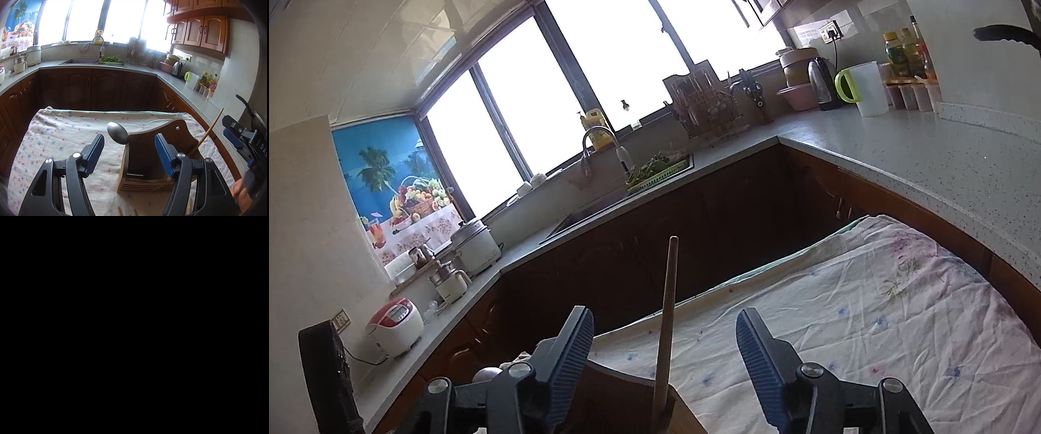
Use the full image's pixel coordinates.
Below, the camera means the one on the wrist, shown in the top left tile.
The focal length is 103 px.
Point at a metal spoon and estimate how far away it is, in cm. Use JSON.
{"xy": [117, 133], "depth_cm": 12.5}
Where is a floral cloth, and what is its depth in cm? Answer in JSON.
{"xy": [66, 141], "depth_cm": 26.2}
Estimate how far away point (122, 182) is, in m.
0.12
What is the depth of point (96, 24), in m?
1.21
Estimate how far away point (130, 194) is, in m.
0.18
